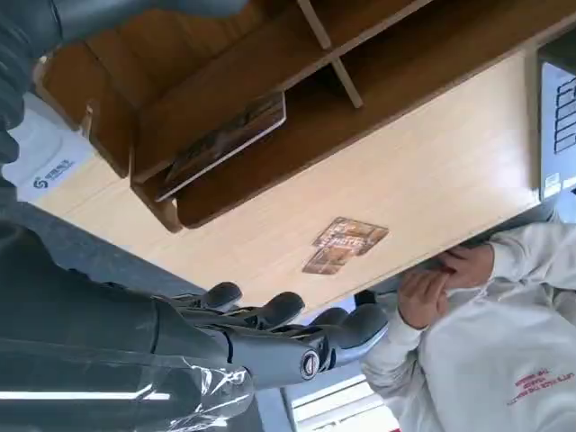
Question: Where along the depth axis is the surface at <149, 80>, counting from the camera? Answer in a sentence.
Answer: As far as I can tell, the surface at <149, 80> is 0.208 metres from the camera.

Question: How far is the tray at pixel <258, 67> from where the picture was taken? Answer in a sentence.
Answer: The depth of the tray at pixel <258, 67> is 0.174 metres.

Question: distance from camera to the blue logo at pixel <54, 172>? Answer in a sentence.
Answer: The range from the camera to the blue logo at pixel <54, 172> is 0.272 metres.

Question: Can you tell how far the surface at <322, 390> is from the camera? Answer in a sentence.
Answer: The z-distance from the camera to the surface at <322, 390> is 3.524 metres.

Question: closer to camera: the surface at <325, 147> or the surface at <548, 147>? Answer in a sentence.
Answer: Comparing the surface at <325, 147> with the surface at <548, 147>, the nearer to the camera is the surface at <325, 147>.

